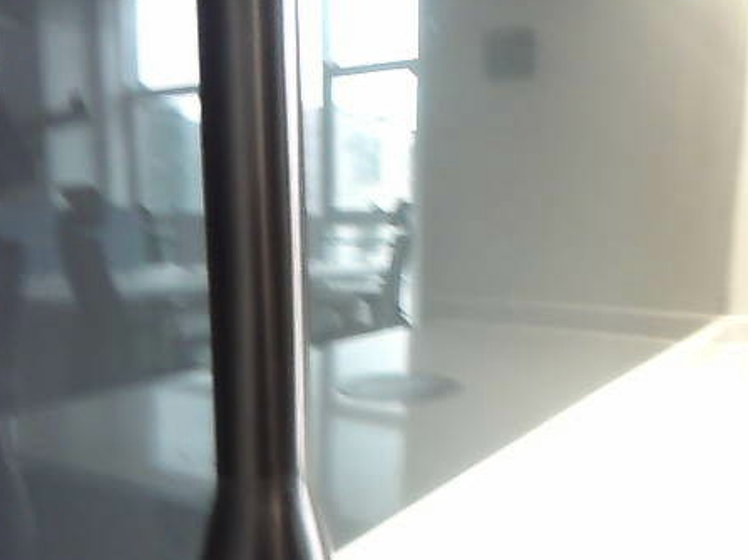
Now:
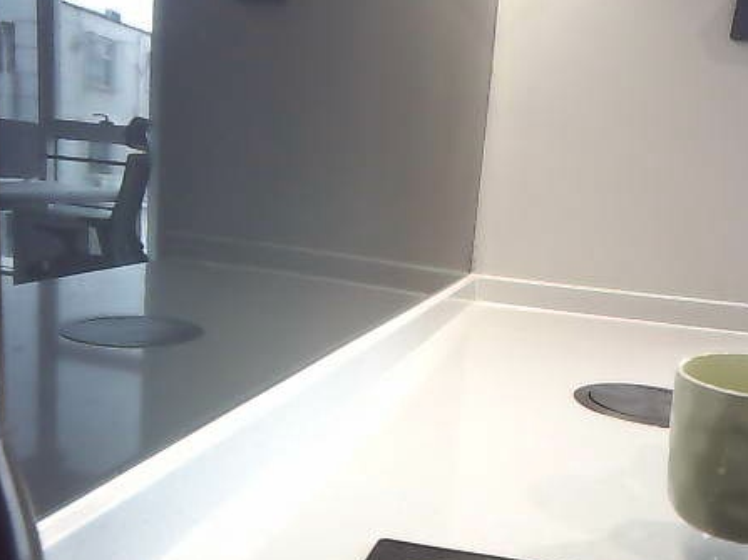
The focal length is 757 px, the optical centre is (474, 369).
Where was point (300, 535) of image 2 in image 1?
out of view
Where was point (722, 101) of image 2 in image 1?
out of view
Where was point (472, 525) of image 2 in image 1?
out of view
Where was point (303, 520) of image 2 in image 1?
out of view
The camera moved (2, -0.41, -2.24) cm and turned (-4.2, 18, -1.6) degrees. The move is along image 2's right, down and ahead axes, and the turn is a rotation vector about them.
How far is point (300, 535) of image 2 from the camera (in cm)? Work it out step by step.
In image 1: out of view, so can't triangulate
Depth by eye ≈ 47.2 cm
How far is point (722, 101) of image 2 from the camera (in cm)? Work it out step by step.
In image 1: out of view, so can't triangulate
Depth by eye ≈ 125.7 cm
